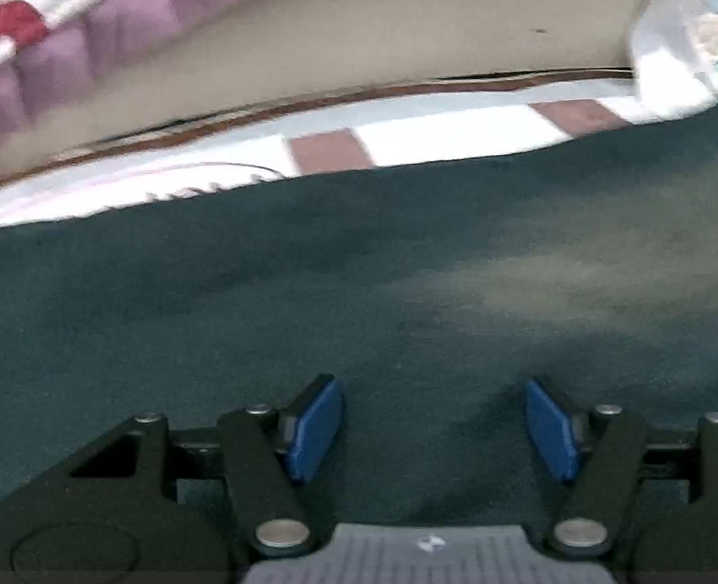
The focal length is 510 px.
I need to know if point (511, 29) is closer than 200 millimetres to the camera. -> No
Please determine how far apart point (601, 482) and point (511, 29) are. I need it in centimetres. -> I'd say 37.9 centimetres.
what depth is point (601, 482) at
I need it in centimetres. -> Roughly 6.9 centimetres from the viewpoint.
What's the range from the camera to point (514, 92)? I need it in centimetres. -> Somewhere near 32.7 centimetres.
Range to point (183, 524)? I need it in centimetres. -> 6.5 centimetres or so.
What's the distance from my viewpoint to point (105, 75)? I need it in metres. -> 0.292 metres.
